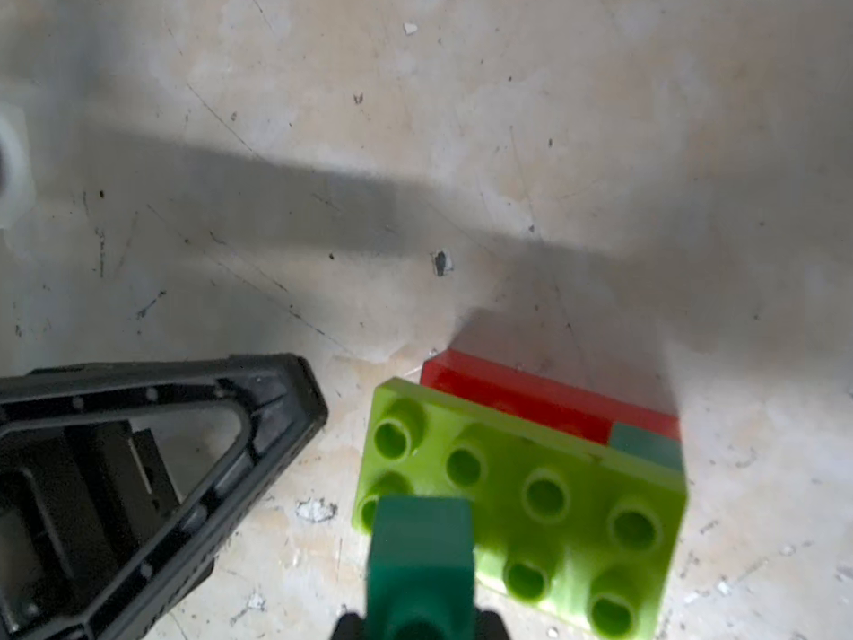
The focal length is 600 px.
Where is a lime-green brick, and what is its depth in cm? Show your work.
Position in the image: (575, 507)
Edge pixels: (362, 463), (668, 565)
Span in pixels = sqrt((668 - 362)^2 + (565 - 463)^2) = 323 px
True span ≈ 6.1 cm
Depth = focal length * true span / span in pixels = 600 * 6.1 / 323 = 11.3 cm
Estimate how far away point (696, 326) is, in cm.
14.9
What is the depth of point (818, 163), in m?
0.137
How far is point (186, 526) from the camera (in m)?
0.127
